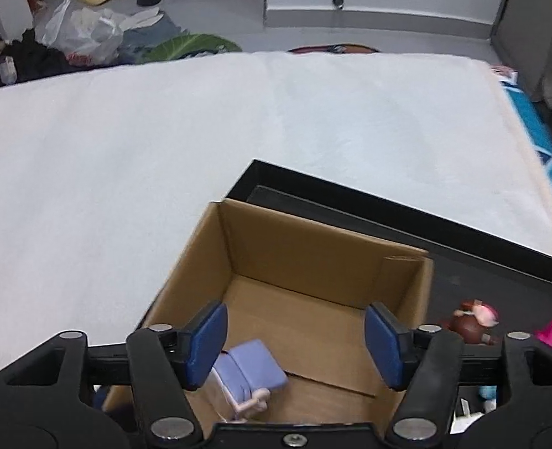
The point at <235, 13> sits 151.7 centimetres from the camera.
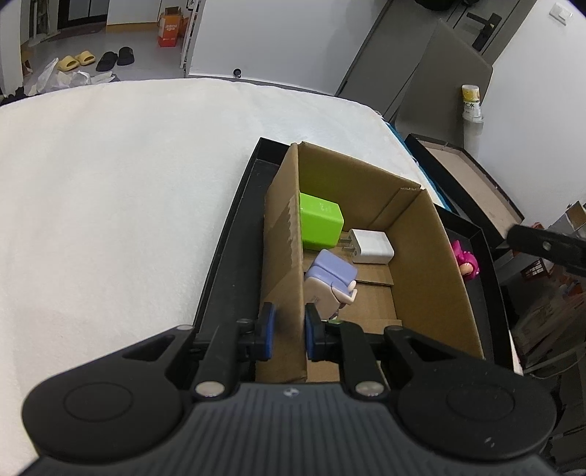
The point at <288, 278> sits 16.1 centimetres from the camera.
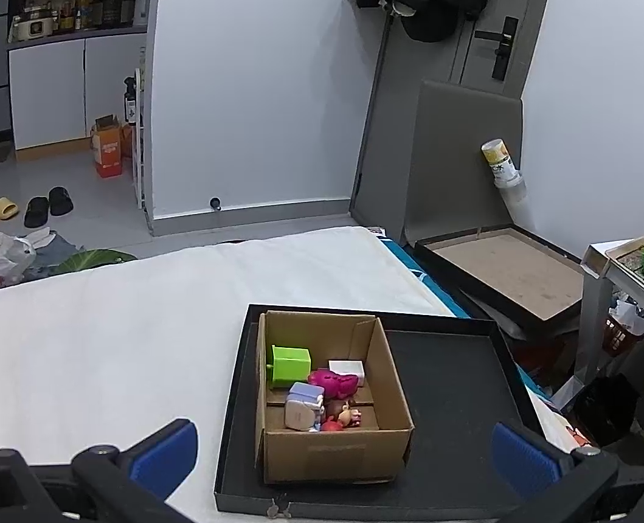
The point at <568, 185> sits 109.7 centimetres from the camera.
